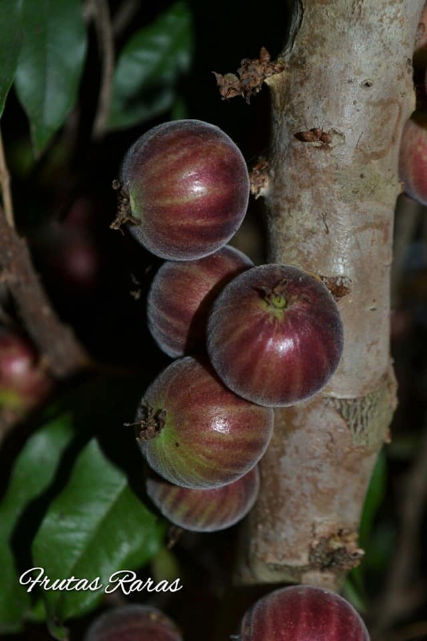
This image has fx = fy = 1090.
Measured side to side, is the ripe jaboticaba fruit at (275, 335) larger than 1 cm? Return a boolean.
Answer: True
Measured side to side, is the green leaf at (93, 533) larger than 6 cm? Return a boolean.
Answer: False
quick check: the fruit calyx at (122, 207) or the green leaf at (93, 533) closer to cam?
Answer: fruit calyx
